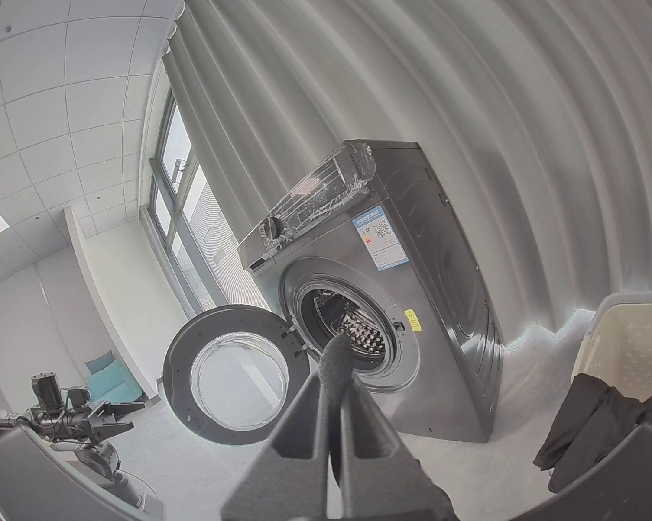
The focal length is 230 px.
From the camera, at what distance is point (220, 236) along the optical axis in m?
2.284

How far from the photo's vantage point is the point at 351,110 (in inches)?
29.40

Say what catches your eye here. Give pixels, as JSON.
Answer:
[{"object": "drum", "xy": [342, 329]}]

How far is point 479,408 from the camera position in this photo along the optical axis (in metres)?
0.415

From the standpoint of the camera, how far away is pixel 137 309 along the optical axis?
2949 mm

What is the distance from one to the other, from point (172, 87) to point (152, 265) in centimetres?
305.9

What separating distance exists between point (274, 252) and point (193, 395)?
492 mm

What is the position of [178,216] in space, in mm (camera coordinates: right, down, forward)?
(-1941, -570, 2619)

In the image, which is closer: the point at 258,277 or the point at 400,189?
the point at 400,189

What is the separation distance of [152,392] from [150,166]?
306.2 cm

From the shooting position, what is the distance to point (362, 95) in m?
0.716

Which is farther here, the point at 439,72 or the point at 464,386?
the point at 439,72

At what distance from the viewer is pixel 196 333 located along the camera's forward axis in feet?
1.933

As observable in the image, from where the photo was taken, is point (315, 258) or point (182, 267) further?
point (182, 267)

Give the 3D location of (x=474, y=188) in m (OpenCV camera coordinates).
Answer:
(0.483, -0.234, 0.623)

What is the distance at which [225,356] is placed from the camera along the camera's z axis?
24.24 inches

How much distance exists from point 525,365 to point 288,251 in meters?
0.881

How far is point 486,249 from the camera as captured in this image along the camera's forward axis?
64.3cm
